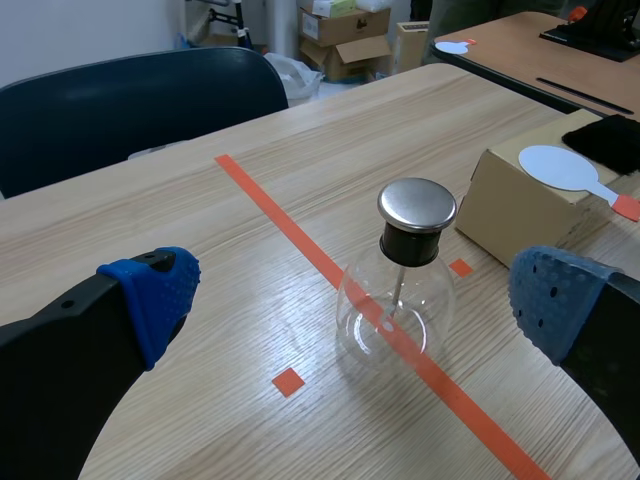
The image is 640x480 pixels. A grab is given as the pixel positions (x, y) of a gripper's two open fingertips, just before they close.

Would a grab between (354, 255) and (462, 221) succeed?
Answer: Yes

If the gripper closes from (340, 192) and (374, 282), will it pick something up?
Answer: No

